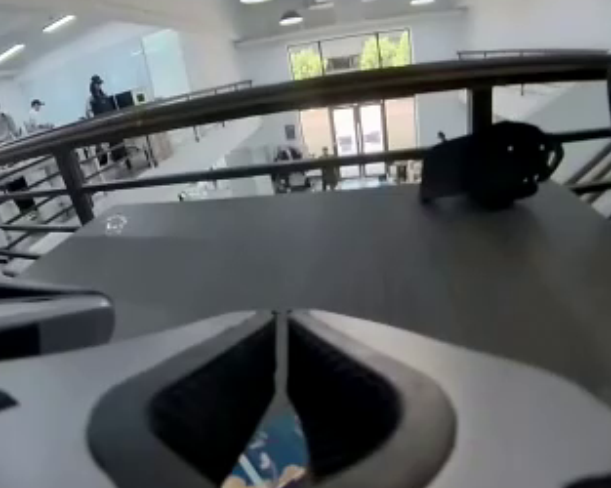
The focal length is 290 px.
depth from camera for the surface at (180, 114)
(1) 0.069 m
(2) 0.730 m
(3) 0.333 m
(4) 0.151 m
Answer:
(2)
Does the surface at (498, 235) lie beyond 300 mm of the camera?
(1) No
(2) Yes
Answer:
(2)
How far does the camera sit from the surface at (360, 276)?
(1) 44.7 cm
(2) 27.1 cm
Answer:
(1)
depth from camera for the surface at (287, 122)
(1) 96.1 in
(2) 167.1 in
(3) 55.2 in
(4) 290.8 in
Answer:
(4)
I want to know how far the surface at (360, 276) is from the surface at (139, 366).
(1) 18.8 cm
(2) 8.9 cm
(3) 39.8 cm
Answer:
(3)
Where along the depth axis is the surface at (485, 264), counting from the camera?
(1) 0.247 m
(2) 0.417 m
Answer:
(2)
